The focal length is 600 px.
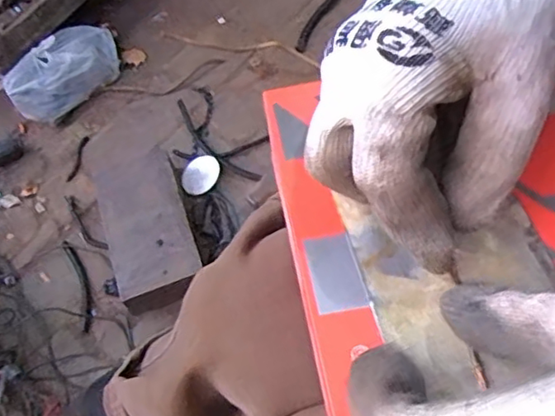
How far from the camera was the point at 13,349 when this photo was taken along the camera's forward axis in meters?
0.761

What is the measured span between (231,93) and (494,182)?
2.665 feet

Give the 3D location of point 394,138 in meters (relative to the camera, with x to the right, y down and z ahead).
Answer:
(0.040, -0.024, 0.207)

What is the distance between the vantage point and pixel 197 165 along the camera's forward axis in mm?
912

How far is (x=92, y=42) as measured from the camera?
0.968m

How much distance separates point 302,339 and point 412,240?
3.80 inches

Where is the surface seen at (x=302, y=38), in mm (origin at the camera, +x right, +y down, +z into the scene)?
(43, -289, 1023)

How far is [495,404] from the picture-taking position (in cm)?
16.8

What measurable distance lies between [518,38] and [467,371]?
119 mm

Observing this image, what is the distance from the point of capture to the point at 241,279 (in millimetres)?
315

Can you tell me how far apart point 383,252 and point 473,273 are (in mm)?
36

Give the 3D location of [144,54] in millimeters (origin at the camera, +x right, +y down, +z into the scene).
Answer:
(-234, -271, 1045)

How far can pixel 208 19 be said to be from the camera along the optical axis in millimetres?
1086

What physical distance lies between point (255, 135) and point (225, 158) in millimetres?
67

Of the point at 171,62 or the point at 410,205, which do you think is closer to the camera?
the point at 410,205

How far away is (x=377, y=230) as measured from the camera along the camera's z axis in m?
0.255

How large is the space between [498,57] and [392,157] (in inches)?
2.02

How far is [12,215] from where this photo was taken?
0.904m

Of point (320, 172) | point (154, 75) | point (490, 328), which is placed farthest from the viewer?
point (154, 75)

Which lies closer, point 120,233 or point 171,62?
point 120,233

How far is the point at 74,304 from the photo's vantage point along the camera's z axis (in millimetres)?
820

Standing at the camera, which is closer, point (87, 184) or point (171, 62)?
point (87, 184)

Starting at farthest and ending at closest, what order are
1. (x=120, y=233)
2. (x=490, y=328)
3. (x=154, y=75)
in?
(x=154, y=75)
(x=120, y=233)
(x=490, y=328)
